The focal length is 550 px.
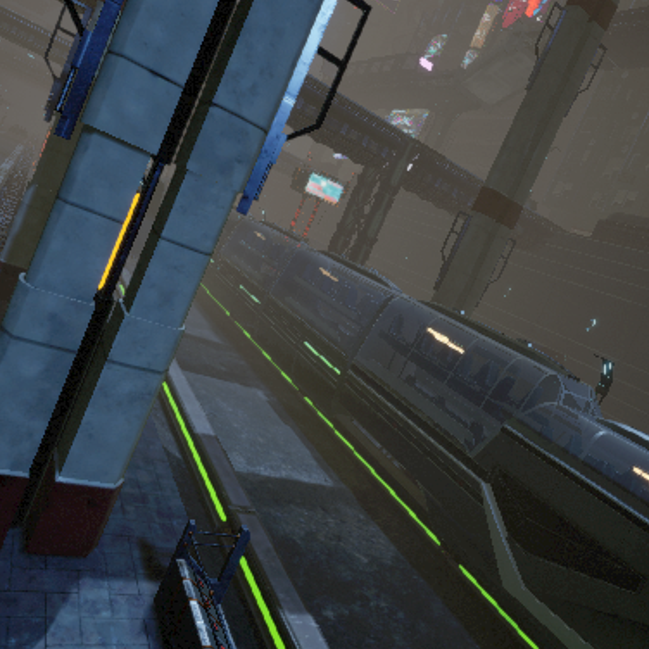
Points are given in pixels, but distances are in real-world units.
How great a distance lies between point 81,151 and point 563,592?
460 inches

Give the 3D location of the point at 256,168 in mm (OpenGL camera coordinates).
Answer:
(-959, 2210, -7566)

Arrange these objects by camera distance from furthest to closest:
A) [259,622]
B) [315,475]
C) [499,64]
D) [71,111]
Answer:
[499,64] > [315,475] > [259,622] > [71,111]

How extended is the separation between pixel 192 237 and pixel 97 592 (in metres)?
4.97

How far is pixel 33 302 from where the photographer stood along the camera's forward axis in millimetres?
6624

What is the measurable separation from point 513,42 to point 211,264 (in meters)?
31.9

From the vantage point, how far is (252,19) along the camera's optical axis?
660 centimetres

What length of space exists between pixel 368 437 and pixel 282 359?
16.2ft

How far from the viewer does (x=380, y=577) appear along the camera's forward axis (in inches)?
526

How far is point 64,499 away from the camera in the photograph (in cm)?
762

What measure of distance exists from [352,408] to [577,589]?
8.68m

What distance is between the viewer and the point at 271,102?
278 inches

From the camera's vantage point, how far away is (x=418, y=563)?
14.8m

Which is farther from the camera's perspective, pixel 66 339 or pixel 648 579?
pixel 648 579

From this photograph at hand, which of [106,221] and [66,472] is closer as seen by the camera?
[106,221]

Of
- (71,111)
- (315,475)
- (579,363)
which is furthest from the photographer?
(579,363)

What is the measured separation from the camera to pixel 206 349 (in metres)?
24.8

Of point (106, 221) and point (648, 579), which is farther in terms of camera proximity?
point (648, 579)

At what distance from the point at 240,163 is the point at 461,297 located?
1841cm

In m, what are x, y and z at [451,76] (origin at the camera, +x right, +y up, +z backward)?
(11.79, 23.23, -50.05)

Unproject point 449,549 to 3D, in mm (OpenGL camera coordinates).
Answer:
(3389, -6052, -15600)

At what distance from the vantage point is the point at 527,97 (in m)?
22.2

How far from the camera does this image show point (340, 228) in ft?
103
